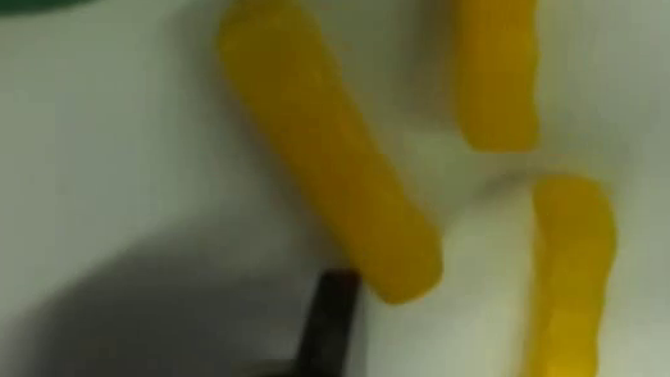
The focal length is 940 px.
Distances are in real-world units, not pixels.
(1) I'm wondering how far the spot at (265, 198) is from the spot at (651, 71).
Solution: They're about 2.5 in apart.
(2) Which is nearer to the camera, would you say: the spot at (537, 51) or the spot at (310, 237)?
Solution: That's the spot at (537, 51).
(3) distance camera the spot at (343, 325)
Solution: Roughly 5.4 in from the viewpoint.
